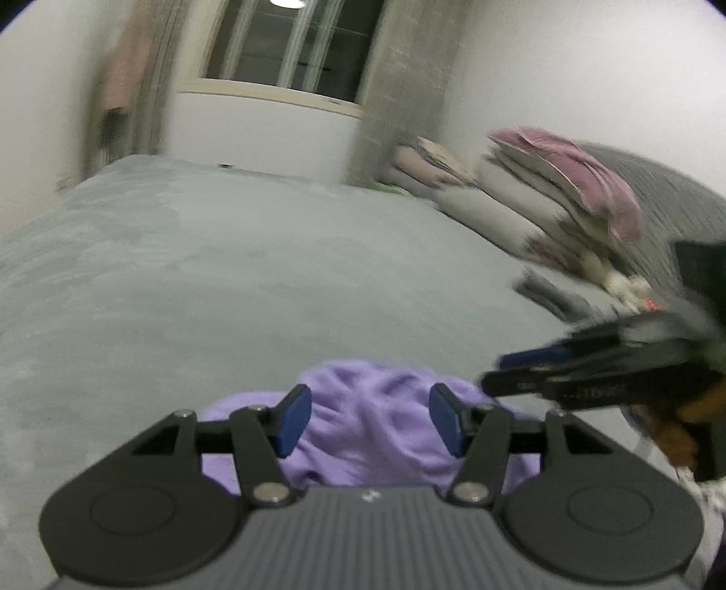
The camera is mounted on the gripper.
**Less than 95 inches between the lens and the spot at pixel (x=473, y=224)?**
Yes.

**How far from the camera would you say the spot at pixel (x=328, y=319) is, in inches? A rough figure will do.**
16

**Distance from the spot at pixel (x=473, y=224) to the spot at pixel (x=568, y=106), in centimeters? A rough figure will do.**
124

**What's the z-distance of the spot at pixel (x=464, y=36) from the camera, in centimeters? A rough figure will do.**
214

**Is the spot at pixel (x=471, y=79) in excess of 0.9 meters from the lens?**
Yes.

